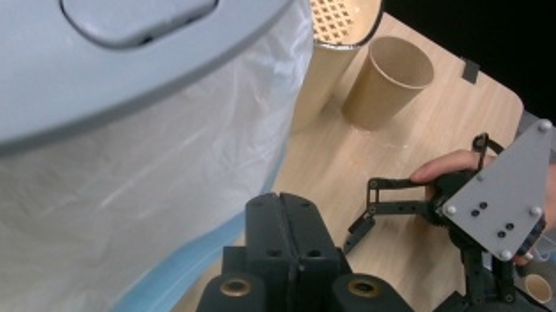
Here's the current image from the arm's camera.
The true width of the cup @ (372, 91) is 6 centimeters.
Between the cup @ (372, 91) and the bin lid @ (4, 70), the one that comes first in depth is the bin lid.
